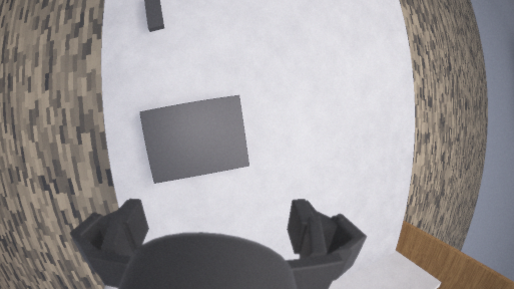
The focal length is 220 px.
Prompt: How much more forward travel do the fingers need to be level with the block @ (x=153, y=11)?
Response: 33.7 cm

Prompt: What is the lateral distance, with direction, from the gripper tips to the block @ (x=153, y=11)?
Response: 14.6 cm left

Prompt: To aim at the block @ (x=153, y=11), must I shift up or down in what my camera sees?
Response: Up

Prompt: Please report the left/right offset of the spot at pixel (x=303, y=101) from the gripper.
Response: 17.1 cm right

Prompt: Where's the box @ (x=194, y=138) relative to the claw, left or right?
Response: Left

Prompt: What forward advance puts the fingertips level with the box @ (x=194, y=138)?
Response: 28.7 cm

Prompt: Work out how far left or right the spot at pixel (x=139, y=141) is from the claw.
Response: 17.6 cm left

